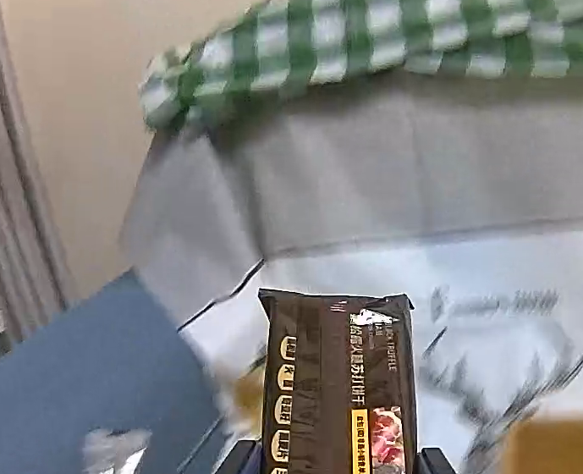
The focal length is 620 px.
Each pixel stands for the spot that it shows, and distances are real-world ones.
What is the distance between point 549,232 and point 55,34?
0.817 m

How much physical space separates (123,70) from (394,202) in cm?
52.1

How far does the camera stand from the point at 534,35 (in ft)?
1.823

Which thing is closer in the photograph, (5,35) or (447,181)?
(447,181)

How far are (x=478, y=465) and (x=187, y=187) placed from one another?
16.21 inches

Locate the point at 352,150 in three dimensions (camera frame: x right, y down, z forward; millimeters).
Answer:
(62, -90, 649)

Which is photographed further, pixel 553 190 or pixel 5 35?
pixel 5 35

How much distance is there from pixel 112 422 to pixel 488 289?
1.224 ft

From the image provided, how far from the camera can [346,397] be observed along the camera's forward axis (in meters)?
0.140

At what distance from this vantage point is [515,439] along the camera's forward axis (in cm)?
34.3

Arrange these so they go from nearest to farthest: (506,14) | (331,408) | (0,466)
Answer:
(331,408) → (0,466) → (506,14)

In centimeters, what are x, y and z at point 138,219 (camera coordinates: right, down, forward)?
(-17.6, -2.2, 71.8)

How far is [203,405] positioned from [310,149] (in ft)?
0.925

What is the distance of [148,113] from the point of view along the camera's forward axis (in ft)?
2.189

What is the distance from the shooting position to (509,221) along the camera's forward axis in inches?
23.44

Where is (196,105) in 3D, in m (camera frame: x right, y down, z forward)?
(-0.101, -0.140, 0.659)

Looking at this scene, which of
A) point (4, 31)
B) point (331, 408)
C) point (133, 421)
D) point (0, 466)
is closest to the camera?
point (331, 408)

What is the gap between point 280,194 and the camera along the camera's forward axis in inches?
26.42

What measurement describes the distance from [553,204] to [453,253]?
0.112 metres

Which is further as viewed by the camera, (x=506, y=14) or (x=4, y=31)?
(x=4, y=31)

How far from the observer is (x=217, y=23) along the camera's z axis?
2.814 feet

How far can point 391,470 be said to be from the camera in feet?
0.402

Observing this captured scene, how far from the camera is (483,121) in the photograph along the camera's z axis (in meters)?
0.597
